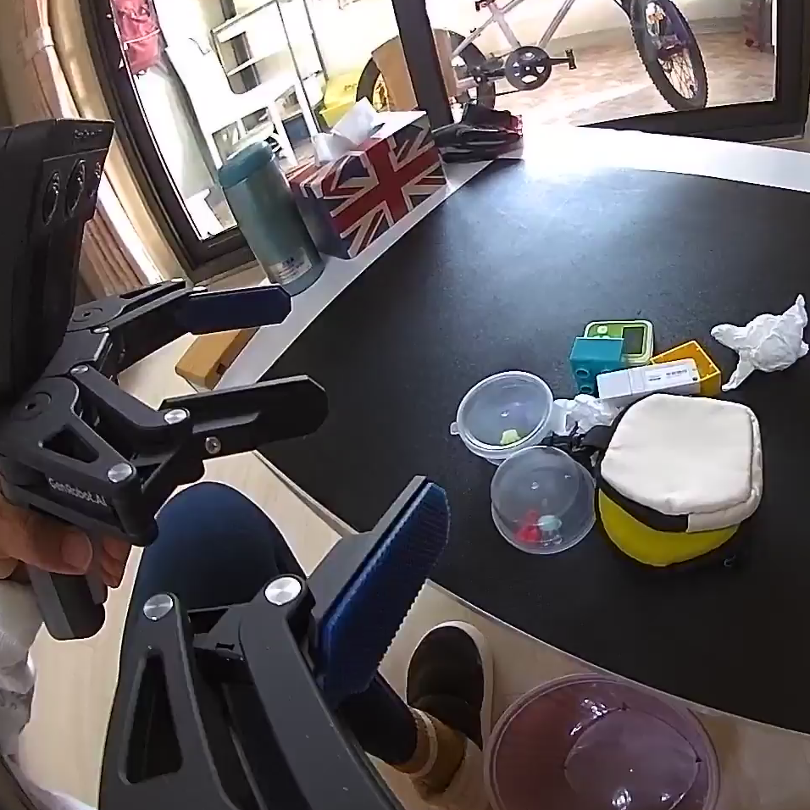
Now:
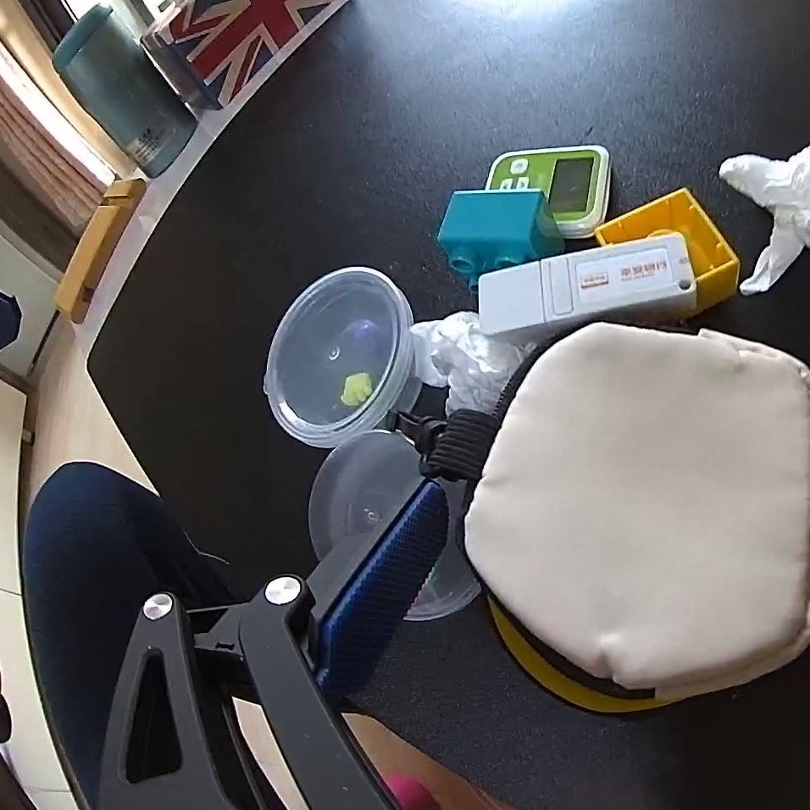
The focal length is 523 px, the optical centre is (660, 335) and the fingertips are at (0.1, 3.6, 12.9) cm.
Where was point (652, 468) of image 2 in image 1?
[684, 442]
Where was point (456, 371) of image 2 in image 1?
[584, 418]
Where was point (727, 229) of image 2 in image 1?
[715, 359]
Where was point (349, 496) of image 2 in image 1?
[520, 477]
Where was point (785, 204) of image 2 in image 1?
[744, 347]
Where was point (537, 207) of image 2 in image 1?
[622, 346]
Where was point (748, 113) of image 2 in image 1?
[729, 301]
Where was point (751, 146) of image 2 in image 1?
[728, 319]
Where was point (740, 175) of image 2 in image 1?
[721, 334]
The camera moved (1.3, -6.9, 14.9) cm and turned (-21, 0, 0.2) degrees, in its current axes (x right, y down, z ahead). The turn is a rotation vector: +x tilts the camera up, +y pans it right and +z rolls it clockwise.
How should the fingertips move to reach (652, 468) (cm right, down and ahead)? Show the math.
In image 1: (684, 442)
Lens distortion: small
With the camera's turn undone = (684, 442) rotated by (21, 0, -0.2) degrees = (684, 248)
Shift in y = 248 - 468 = -220 px
Pixels from centre = 248 - 335 = -87 px
Depth = (focal length * move down - pixels from centre * move ahead) / shift = (523 * (-6.9) - (-87) * 14.9) / (-220) = (-3608.7 - (-1296.3)) / (-220) = -2312.4 / (-220) = 10.5 cm
Right of the camera = (x - centre x) * depth / focal length = (652 - 660) * 10.5 / 523 = -0.2 cm
Down from the camera = (y - centre y) * depth / focal length = (468 - 335) * 10.5 / 523 = 2.7 cm
From the fingertips = (right, down, depth) - fingertips = (-0.2, 2.7, 10.5) - (0.1, 3.6, 12.9) = (-0.3, -0.9, -2.4) cm
Between the fingers? maybe
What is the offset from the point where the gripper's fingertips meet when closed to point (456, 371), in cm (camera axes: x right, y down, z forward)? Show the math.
In image 1: (584, 418)
Lens distortion: small
With the camera's turn undone = (584, 418) rotated by (21, 0, -0.2) degrees = (583, 224)
Shift in y = 224 - 371 = -147 px
Pixels from centre = 224 - 335 = -111 px
Depth = (focal length * move down - pixels from centre * move ahead) / shift = (523 * (-6.9) - (-111) * 14.9) / (-147) = (-3608.7 - (-1653.9)) / (-147) = -1954.8 / (-147) = 13.3 cm
Right of the camera ~ -5.5 cm
Down from the camera ~ 1.0 cm
From the fingertips = (right, down, depth) - fingertips = (-5.5, 1.0, 13.3) - (0.1, 3.6, 12.9) = (-5.6, -2.6, 0.4) cm
Between the fingers? no
